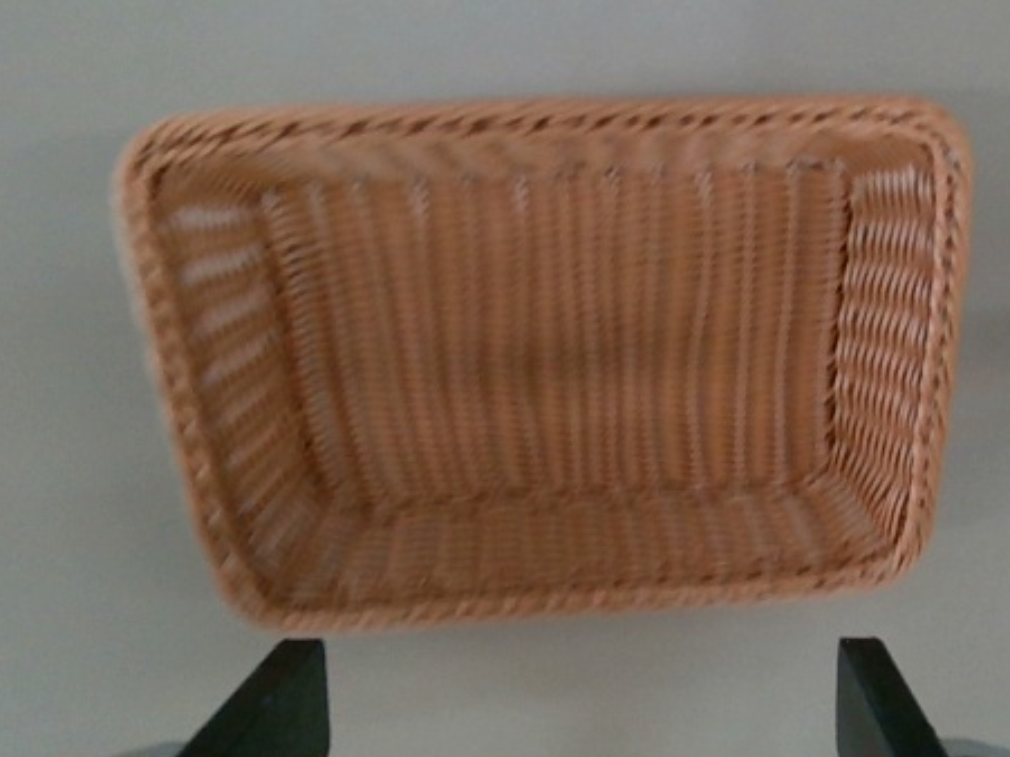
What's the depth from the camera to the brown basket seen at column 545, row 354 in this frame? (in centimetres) 43
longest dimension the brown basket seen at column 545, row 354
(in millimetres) 341
